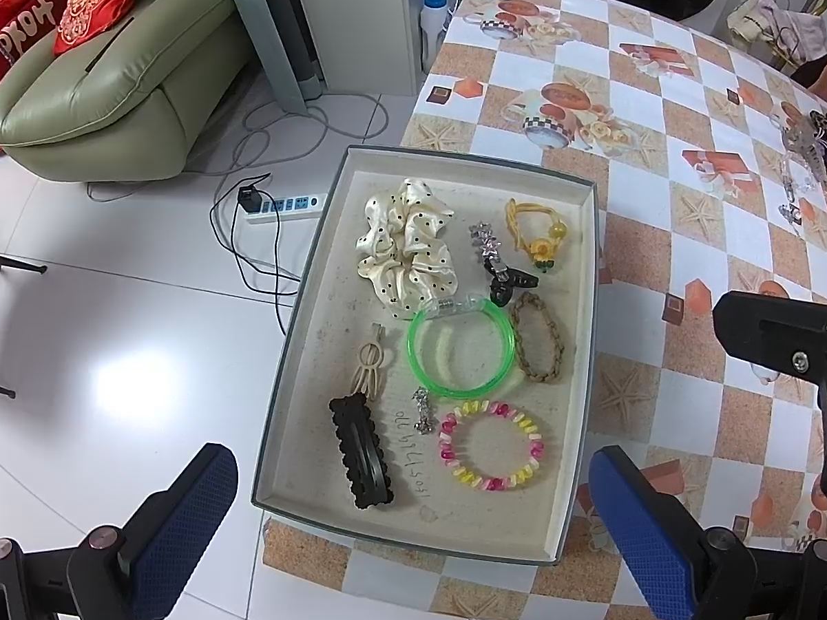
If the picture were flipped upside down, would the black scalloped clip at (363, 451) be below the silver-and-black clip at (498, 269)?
no
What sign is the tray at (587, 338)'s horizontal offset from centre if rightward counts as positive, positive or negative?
positive
